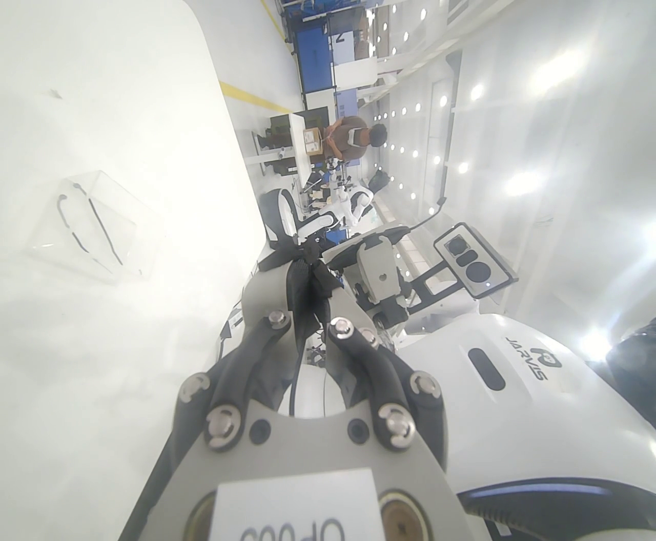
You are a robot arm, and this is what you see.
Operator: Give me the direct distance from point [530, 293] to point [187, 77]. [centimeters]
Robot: around 469.7 centimetres
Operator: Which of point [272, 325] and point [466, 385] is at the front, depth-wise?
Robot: point [272, 325]
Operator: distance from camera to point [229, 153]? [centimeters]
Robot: around 63.9 centimetres
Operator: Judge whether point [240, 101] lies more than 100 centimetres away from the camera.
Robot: yes
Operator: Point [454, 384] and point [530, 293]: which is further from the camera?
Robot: point [530, 293]
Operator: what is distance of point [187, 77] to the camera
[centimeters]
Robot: around 48.1 centimetres
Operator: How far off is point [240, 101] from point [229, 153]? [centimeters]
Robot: around 218.4 centimetres
